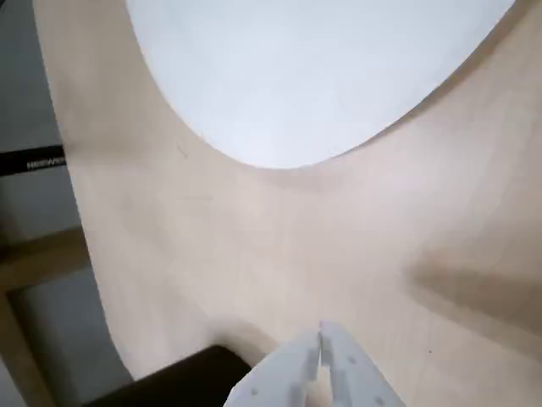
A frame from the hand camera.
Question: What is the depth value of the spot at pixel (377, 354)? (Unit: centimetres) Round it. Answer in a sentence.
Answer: It's roughly 13 centimetres from the lens.

